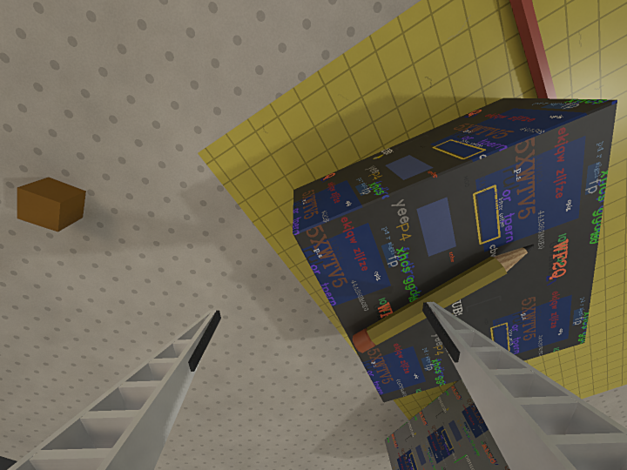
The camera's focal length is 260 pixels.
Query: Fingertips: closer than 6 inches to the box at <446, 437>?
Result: no
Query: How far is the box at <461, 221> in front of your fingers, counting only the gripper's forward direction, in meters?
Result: Still 0.009 meters.
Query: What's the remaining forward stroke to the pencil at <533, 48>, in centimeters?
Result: Estimated 5.6 centimeters.
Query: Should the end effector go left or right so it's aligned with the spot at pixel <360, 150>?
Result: right
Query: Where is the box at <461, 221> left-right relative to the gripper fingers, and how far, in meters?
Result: 0.062 meters right or so.
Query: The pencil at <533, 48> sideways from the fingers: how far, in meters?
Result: Close to 0.109 meters right.
